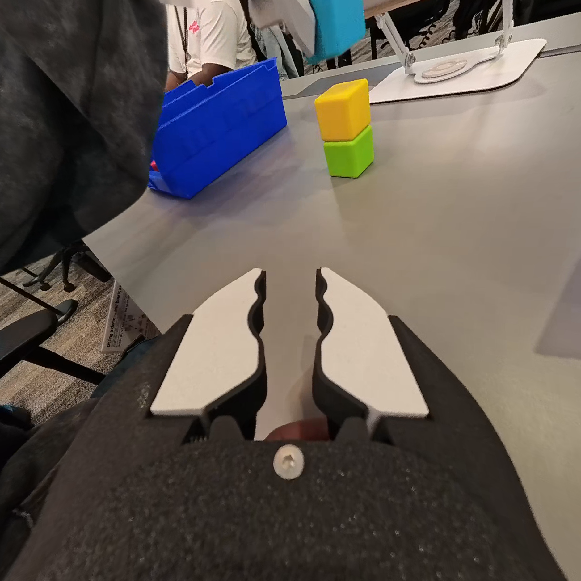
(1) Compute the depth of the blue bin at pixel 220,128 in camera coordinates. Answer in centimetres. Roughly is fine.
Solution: 41
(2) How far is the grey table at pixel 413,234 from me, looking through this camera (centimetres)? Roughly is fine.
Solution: 21
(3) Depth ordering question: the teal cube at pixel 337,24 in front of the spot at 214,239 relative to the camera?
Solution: Yes
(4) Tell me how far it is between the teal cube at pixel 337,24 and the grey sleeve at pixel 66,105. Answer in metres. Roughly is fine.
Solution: 0.27
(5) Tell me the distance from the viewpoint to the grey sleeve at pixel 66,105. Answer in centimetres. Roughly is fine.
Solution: 25
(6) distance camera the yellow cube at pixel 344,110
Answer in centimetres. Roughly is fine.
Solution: 25
